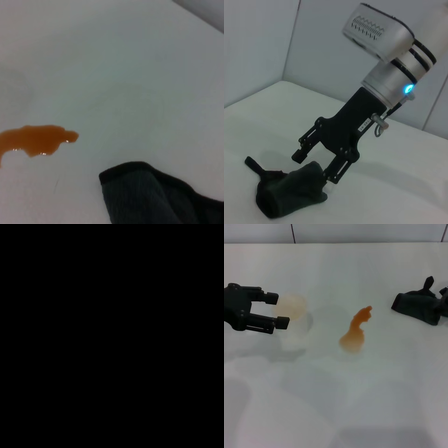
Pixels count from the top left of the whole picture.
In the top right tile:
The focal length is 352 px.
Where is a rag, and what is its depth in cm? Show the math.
Location: (291, 191)
Edges: (256, 189), (323, 170)
Apparent span = sqrt((323 - 256)^2 + (189 - 170)^2) = 70 px
True span ≈ 10.3 cm
Depth = focal length * true span / apparent span = 352 * 10.3 / 70 = 51.8 cm
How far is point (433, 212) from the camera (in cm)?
58.0
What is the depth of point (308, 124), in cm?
75.8
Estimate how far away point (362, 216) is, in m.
0.53
